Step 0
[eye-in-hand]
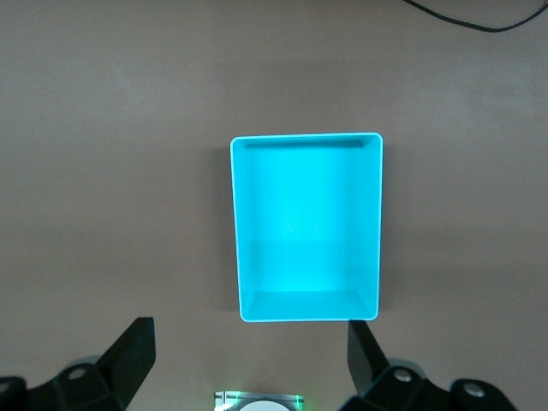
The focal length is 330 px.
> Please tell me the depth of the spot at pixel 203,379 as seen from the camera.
70.8 centimeters
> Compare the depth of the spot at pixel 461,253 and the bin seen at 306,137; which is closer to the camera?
the bin seen at 306,137
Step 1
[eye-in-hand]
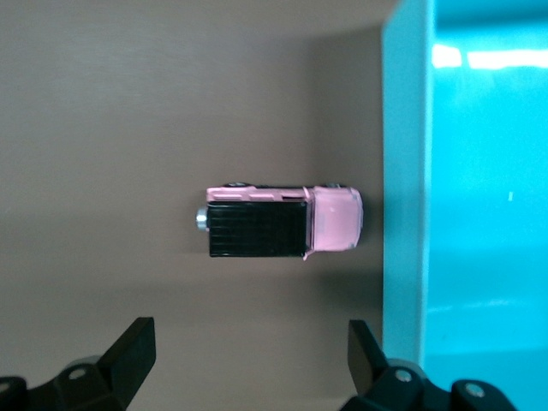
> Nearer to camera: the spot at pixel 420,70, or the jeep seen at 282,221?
the spot at pixel 420,70
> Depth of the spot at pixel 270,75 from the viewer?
25.6 centimeters
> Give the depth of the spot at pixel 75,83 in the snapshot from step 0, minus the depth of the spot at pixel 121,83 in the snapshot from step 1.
35.3 centimeters
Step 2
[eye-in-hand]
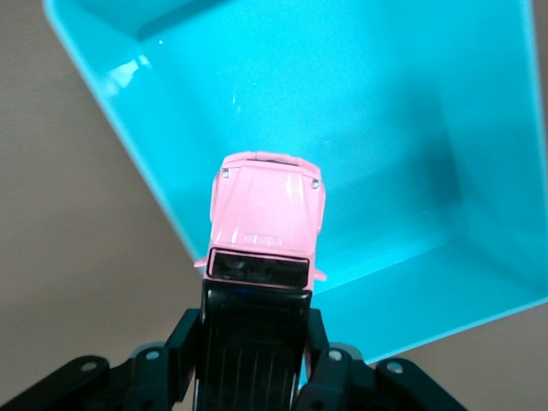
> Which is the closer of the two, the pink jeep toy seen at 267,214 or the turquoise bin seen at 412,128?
the pink jeep toy
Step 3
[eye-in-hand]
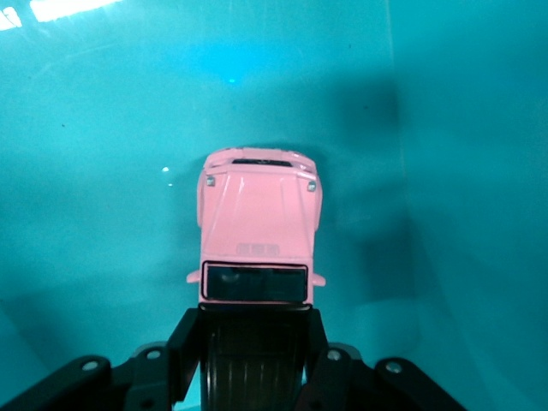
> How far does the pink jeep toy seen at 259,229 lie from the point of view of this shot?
13.4 centimeters
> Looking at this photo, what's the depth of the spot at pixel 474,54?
10.0 centimeters
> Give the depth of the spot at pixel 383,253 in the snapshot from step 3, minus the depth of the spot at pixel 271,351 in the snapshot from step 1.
-12.5 centimeters
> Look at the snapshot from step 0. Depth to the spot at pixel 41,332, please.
69.9 centimeters
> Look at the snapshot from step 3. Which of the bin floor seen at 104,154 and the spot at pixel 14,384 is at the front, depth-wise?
the bin floor seen at 104,154
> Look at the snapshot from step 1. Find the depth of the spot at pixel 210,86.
25.7 centimeters
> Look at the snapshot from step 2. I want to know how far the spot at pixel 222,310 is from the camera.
13.2 centimeters
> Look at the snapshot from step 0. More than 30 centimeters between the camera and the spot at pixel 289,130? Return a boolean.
true
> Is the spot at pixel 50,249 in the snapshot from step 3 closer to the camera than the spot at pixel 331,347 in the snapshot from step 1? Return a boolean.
true
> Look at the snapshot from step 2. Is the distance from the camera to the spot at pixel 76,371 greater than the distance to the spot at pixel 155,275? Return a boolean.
false
